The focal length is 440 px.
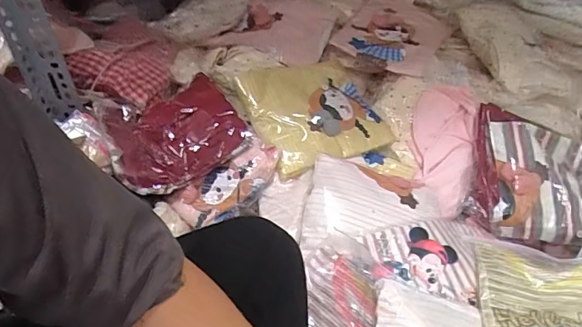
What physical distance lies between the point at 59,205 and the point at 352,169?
508 mm

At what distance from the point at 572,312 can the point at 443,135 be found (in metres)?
0.36

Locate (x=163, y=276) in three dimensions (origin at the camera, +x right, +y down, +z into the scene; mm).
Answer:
(-100, 89, 349)

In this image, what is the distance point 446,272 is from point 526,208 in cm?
22.5

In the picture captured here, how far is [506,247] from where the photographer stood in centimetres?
68.2

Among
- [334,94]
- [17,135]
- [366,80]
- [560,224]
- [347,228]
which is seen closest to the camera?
[17,135]

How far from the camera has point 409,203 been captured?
69.7 cm

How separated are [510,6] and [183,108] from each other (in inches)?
31.12

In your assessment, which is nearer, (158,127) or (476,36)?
(158,127)

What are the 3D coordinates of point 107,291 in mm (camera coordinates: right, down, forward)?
(-131, 91, 317)

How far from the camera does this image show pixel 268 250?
50.4 cm

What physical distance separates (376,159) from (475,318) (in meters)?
0.34

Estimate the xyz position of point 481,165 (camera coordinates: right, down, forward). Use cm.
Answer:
(34.3, 0.3, 78.1)

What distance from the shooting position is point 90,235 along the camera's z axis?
0.30 metres

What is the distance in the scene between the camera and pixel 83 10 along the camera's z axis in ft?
4.48

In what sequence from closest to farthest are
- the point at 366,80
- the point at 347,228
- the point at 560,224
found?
1. the point at 347,228
2. the point at 560,224
3. the point at 366,80

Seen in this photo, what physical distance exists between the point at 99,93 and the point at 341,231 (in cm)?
53.5

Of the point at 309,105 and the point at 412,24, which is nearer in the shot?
the point at 309,105

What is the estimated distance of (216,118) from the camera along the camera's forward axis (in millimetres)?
773

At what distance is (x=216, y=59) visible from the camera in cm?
87.2

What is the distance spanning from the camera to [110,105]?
0.82 m

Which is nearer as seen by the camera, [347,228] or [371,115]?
[347,228]

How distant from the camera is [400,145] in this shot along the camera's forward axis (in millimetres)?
839
